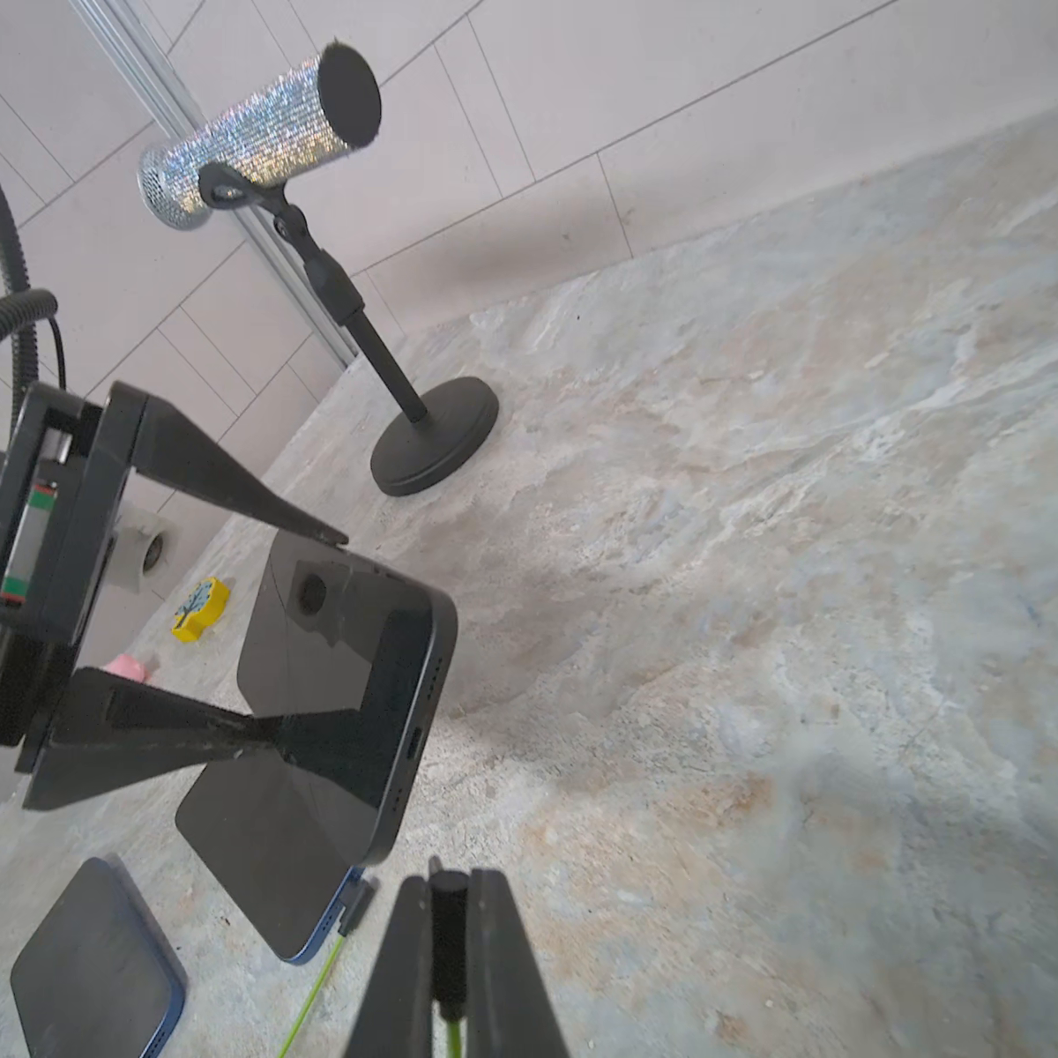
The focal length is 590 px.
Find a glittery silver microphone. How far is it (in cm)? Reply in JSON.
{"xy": [314, 115], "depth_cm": 29.4}
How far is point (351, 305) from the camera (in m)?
0.403
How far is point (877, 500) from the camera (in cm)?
23.8
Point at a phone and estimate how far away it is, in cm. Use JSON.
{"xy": [97, 972], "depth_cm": 31.5}
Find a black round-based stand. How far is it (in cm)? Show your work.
Position in the image: (420, 450)
Opposite edges: (377, 484), (490, 389)
Apparent size = sqrt((490 - 377)^2 + (484 - 389)^2) = 148 px
Physical size ≈ 11.1 cm
Depth = focal length * physical size / apparent size = 590 * 11.1 / 148 = 44.2 cm
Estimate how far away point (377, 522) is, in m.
0.460
